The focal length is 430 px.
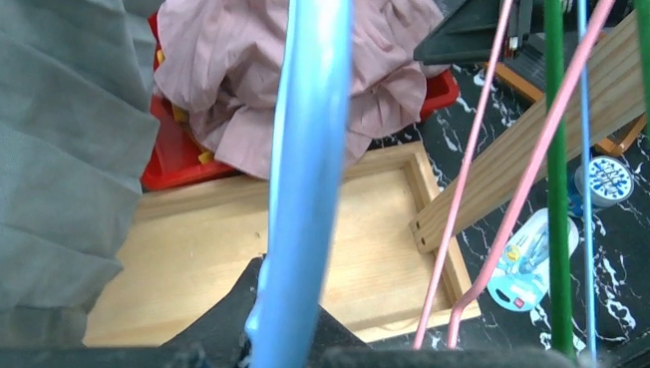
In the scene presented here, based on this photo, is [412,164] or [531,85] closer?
[412,164]

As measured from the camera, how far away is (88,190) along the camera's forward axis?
0.308m

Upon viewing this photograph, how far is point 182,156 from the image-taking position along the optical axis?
59.1 centimetres

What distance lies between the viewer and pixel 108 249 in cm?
38.1

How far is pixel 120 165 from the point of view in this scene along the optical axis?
38.5cm

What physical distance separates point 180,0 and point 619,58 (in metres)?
0.521

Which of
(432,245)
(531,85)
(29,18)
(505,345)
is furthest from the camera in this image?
(531,85)

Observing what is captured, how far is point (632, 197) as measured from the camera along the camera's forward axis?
0.670 m

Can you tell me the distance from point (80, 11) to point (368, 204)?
0.424 meters

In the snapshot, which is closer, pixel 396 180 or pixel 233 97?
pixel 233 97

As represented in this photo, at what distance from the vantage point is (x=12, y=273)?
218 millimetres

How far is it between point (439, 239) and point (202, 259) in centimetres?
30.2

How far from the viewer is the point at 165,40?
564 mm

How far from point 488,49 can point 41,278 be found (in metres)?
0.394

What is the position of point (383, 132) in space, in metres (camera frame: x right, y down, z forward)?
(0.072, -0.065, 0.560)

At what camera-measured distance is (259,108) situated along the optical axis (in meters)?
0.488

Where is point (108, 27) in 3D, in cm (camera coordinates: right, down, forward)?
(-16.3, -11.8, 31.3)
